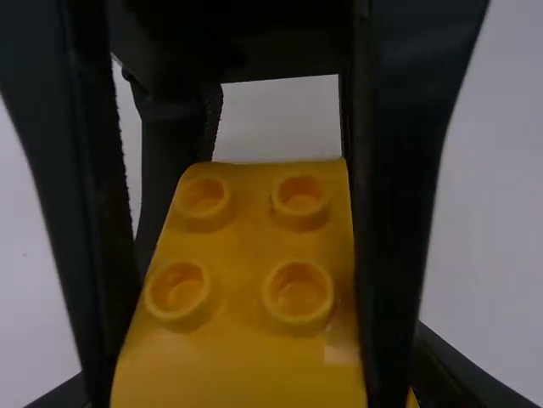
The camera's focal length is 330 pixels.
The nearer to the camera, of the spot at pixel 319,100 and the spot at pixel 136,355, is the spot at pixel 136,355.
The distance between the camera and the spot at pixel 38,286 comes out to 124 millimeters.
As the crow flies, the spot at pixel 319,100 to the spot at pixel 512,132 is 94 millimeters.
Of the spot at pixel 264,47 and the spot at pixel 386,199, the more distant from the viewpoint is the spot at pixel 264,47.
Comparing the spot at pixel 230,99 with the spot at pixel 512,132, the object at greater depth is the spot at pixel 230,99.
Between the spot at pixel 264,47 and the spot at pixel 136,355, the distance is 78 millimeters.
